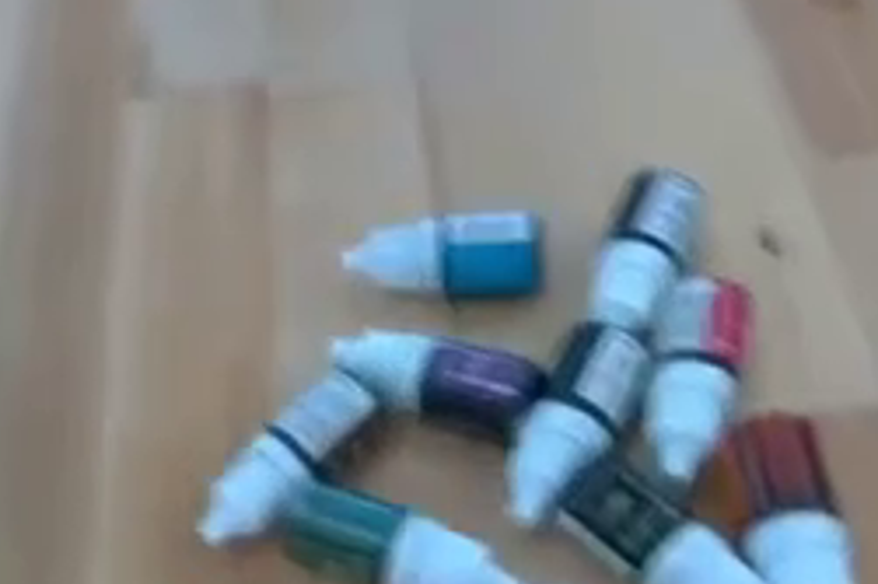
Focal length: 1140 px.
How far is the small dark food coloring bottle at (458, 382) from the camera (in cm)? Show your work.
Actual span ≈ 4.7 cm
Edge pixels: (333, 345), (531, 405)
Span in the image = sqrt((531 - 333)^2 + (405 - 345)^2) = 207 px
Distance from the camera = focal length * actual span / span in the image = 1140 * 4.7 / 207 = 25.9 cm
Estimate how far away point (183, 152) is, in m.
0.332
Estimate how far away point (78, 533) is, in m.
0.265
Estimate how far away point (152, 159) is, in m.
0.333
